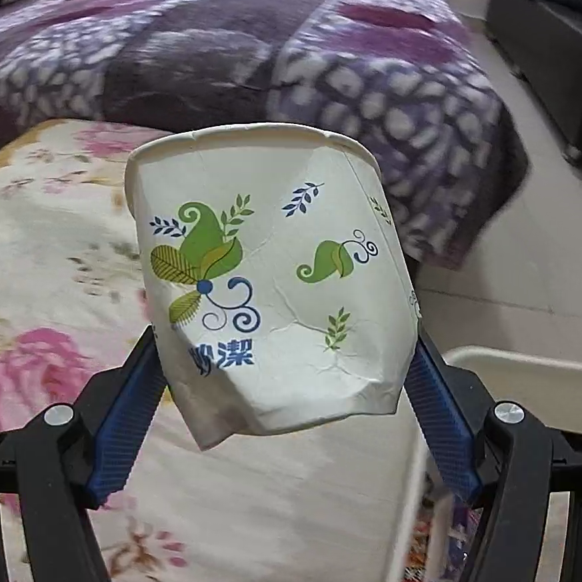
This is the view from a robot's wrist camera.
**how wide would u say the crumpled paper cup is
Measure in cm.**
6.5

**The white bin is how far from the camera in cm?**
27.2

**How much distance separates the camera from the crumpled paper cup in cm?**
9.0

**Estimate how far the white bin at x=559, y=376 lies from the crumpled paper cup at x=270, y=282 in the physical scene. Measure in cm.**
31.6

